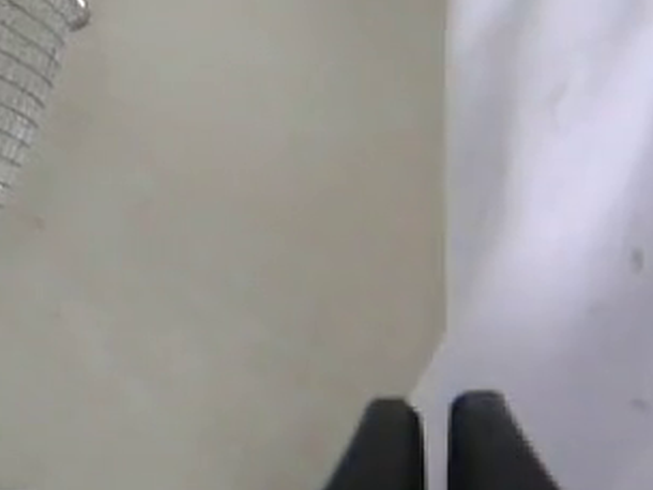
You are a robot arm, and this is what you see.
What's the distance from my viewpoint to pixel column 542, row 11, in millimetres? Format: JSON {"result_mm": 221}
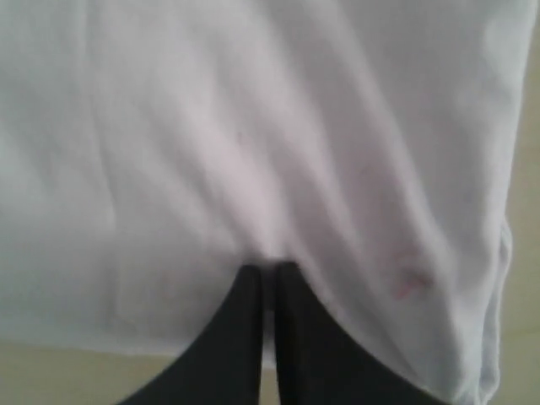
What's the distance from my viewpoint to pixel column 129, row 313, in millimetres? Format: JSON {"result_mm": 125}
